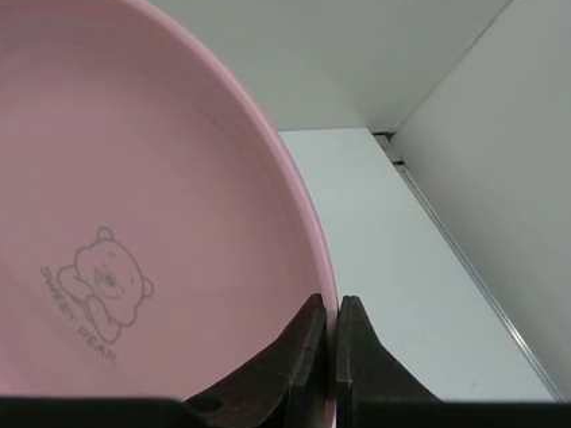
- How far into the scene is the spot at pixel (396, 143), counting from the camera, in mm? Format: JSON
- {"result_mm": 844}
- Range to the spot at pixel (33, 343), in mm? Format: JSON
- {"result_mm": 219}
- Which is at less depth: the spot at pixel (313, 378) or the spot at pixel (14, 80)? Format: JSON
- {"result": "spot at pixel (313, 378)"}
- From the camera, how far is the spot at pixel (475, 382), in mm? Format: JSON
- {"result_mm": 567}
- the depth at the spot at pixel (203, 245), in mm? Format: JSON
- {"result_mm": 177}
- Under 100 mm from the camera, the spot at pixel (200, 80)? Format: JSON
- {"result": false}
